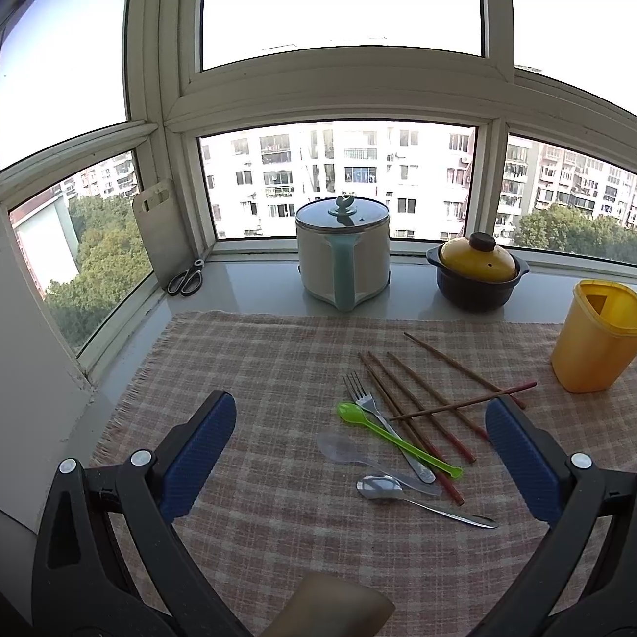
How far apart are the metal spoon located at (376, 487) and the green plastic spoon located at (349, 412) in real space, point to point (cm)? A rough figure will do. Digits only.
10
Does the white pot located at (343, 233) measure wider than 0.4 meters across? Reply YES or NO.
NO.
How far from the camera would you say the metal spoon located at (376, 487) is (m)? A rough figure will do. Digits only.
0.28
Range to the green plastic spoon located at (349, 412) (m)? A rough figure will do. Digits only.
0.36
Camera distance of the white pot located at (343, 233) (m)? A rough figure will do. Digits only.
0.45
